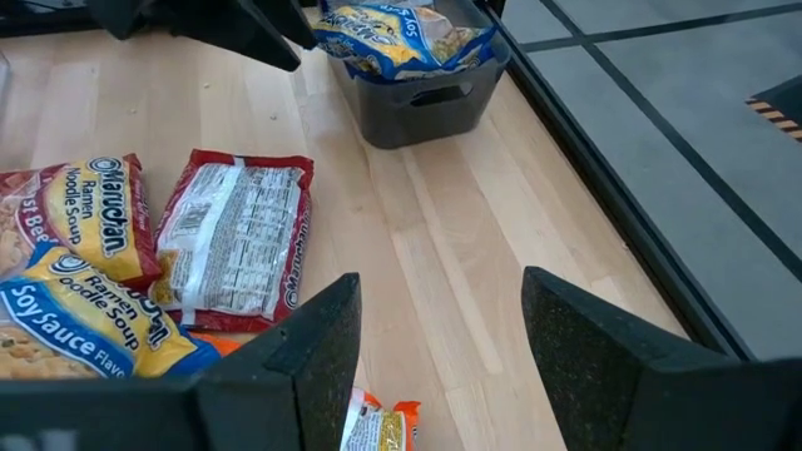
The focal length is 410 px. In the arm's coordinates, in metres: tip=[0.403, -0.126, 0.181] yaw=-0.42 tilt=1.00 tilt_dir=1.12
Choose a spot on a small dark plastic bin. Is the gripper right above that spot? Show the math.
Small dark plastic bin: at (426, 93)
Spot straight below the gripper: (405, 414)
Offset right in the picture ≈ 0.016 m
Offset up in the picture ≈ 0.238 m
Picture right, in the arm's axes = (cos(yaw), sin(yaw)) = (cos(-0.42), sin(-0.42)) = (0.913, -0.408)
Picture up, in the arm's axes = (-sin(yaw), cos(yaw)) = (0.408, 0.913)
Move = offset right * picture right + offset up * picture up = 0.016 * (0.913, -0.408) + 0.238 * (0.408, 0.913) = (0.112, 0.211) m
Target = tip + move = (0.403, -0.126) + (0.112, 0.211) = (0.515, 0.085) m
Length of the move = sqrt(0.112^2 + 0.211^2) = 0.239 m
Lined up (within 0.02 m)? 0.239 >= 0.02, so no
